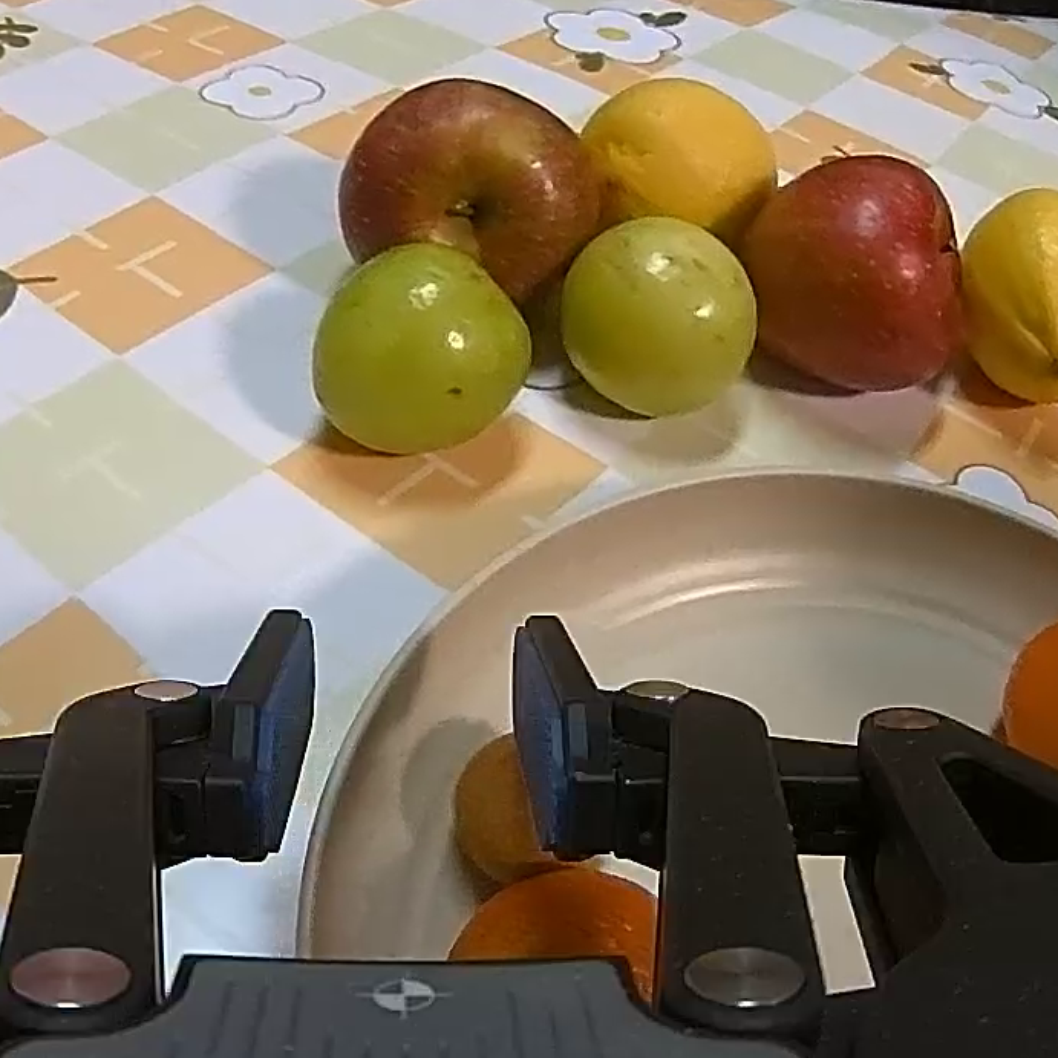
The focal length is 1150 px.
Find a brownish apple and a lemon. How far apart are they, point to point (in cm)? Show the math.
Brownish apple: pixel (470, 184), depth: about 27.4 cm
Lemon: pixel (1049, 293), depth: about 26.2 cm
Offset in the image plane: about 15.2 cm
Depth offset = 27.4 - 26.2 = 1.2 cm
Straight-line distance = sqrt(offset in the image plane^2 + depth offset^2) = sqrt(15.2^2 + 1.2^2) = 15.2 cm
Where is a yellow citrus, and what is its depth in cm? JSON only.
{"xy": [682, 153], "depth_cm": 29.4}
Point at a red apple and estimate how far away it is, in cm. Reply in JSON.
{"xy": [858, 273], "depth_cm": 26.0}
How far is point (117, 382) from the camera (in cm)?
28.1
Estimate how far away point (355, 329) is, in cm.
24.6
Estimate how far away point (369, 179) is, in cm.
27.8
